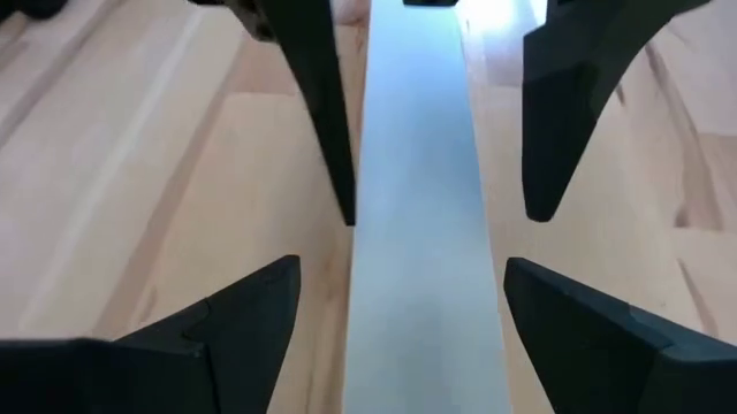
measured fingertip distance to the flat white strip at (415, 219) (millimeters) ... 46
